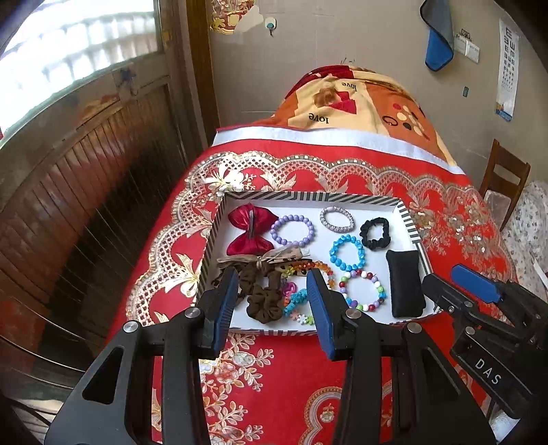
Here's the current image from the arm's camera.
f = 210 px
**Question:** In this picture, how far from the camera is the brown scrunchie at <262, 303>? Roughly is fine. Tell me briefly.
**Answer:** The depth is 10 inches.

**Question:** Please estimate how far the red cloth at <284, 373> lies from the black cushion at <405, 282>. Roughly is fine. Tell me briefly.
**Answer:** Close to 8 inches.

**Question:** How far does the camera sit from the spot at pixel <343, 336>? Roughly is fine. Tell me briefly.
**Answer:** Depth: 3 inches.

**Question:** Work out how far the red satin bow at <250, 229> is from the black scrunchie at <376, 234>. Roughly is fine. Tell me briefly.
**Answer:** Looks like 8 inches.

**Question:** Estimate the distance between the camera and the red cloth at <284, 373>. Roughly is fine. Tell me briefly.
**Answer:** I'd estimate 8 inches.

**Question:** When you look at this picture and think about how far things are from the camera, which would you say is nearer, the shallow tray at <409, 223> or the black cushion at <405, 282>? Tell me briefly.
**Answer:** The black cushion, by the look of it.

